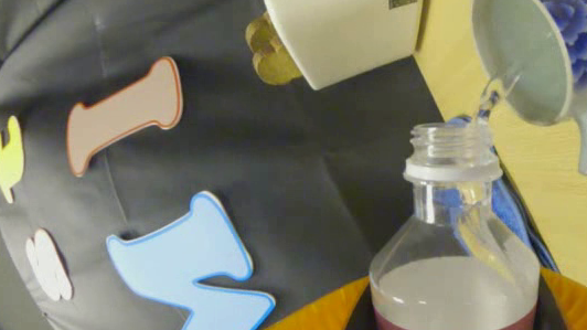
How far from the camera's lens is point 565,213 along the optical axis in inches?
10.19

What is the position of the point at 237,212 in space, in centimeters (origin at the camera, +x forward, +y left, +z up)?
(54.9, 9.1, -8.3)

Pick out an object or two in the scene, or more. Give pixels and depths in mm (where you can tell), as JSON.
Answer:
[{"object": "water bottle", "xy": [456, 307]}, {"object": "teapot", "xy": [583, 25], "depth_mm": 67}]

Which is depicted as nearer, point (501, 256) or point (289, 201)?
point (501, 256)

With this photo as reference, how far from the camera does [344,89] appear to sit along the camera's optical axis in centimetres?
53.1

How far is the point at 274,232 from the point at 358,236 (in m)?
0.127

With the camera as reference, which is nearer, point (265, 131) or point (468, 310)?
point (468, 310)

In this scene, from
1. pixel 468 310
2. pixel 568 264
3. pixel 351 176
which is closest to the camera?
pixel 468 310

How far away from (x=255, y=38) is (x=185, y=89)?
0.248 m

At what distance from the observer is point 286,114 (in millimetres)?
545

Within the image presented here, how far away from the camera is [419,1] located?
31.8 centimetres

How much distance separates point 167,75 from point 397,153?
1.419 ft

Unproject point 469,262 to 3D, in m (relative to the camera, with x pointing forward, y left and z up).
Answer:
(0.098, -0.052, -0.037)

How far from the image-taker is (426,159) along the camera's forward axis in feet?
0.355

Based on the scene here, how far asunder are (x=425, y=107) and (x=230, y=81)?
32.3 cm

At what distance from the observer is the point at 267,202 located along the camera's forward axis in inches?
21.29

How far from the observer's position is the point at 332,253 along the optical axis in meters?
0.519

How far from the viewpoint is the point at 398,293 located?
0.351ft
